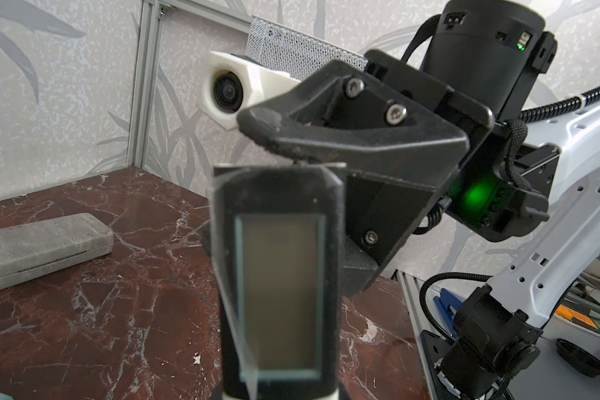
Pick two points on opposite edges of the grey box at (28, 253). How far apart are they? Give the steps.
Real size: about 7.1 cm
Edges: (23, 224), (33, 278)
Apparent size = sqrt((33 - 23)^2 + (278 - 224)^2) = 55 px
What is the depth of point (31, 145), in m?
0.524
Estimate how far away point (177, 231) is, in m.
0.561
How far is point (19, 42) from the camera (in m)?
0.453
